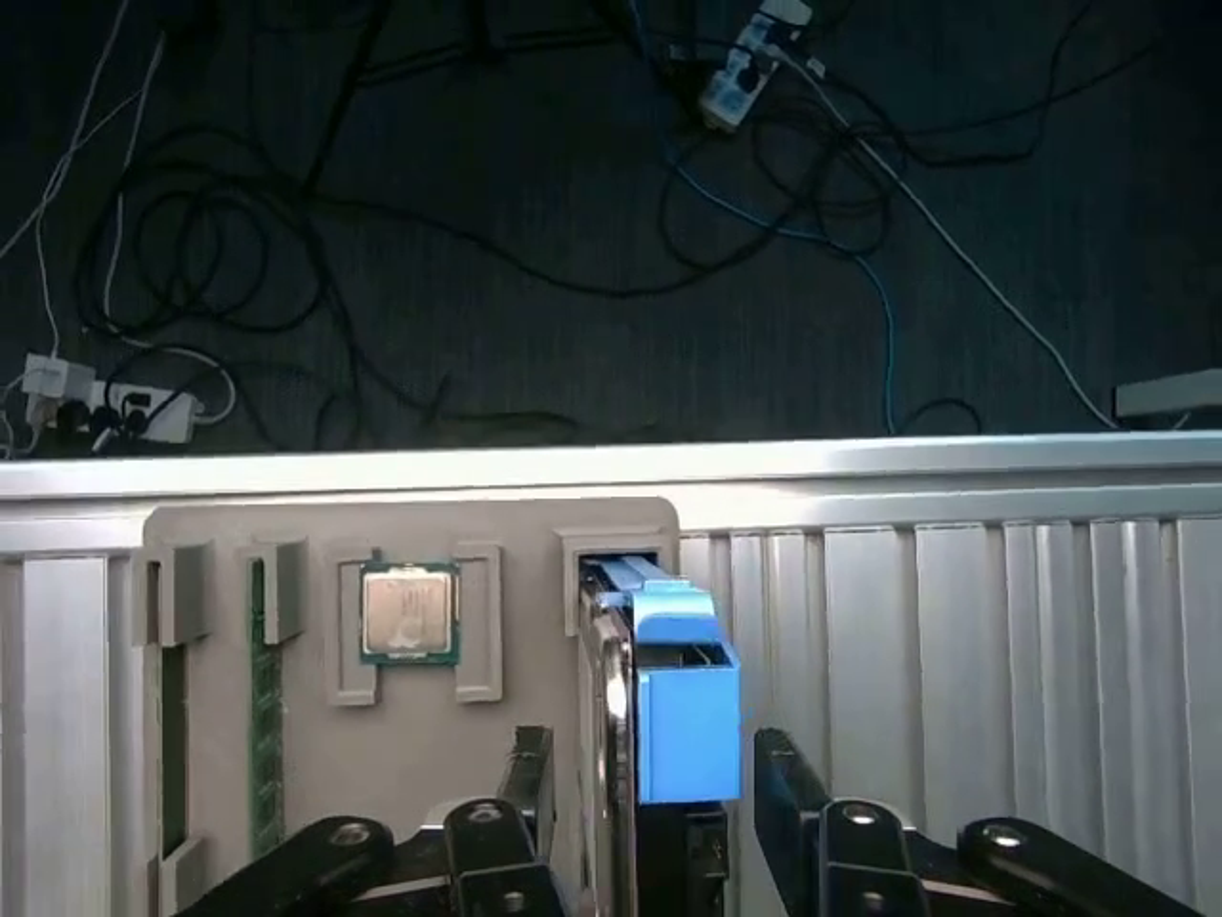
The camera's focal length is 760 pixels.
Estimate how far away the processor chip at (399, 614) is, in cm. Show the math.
Real span ≈ 3.2 cm
Endpoints: (361, 614), (455, 614)
Span in the image = 455 - 361 = 94 px
Distance = focal length × real span / span in the image = 760 × 3.2 / 94 = 25.9 cm
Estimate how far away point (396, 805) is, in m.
0.266
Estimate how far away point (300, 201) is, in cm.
109.4
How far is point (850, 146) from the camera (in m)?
1.150
